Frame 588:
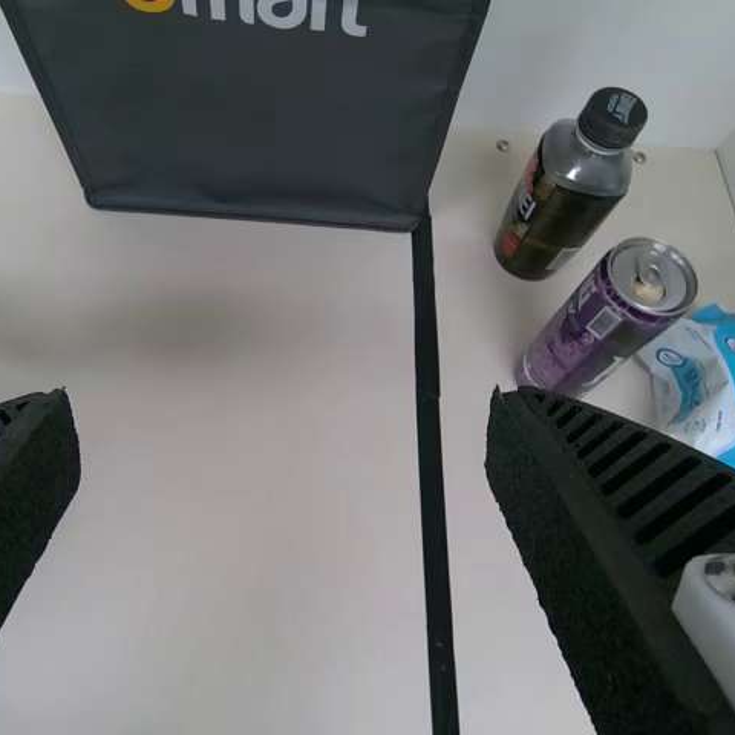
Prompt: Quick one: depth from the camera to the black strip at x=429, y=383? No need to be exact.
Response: Around 48 centimetres.

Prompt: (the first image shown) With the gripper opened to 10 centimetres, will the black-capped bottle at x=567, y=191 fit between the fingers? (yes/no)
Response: Yes.

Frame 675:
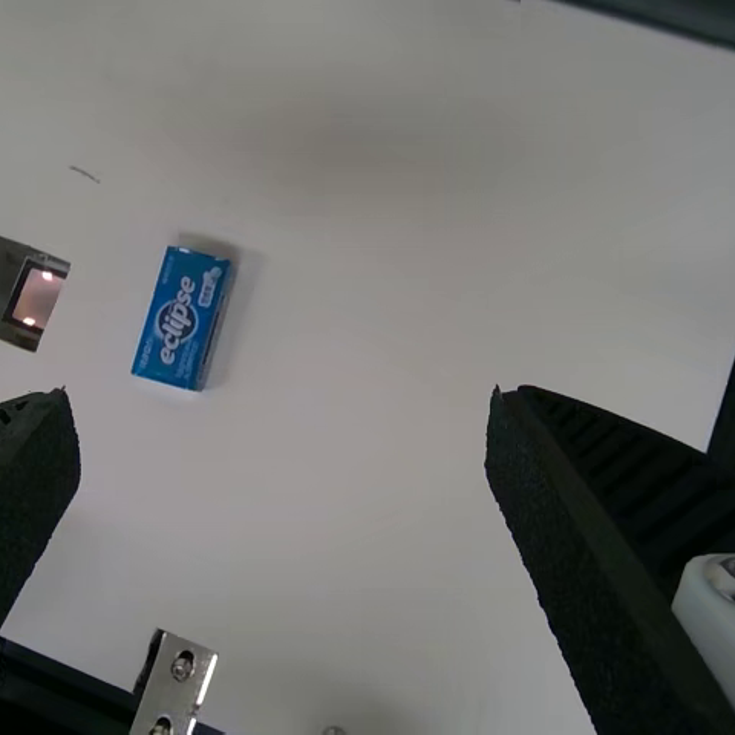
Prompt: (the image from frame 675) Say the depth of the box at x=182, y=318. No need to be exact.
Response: Around 33 centimetres.

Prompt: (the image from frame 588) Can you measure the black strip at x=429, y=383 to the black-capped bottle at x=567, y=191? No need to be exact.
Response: Around 17 centimetres.

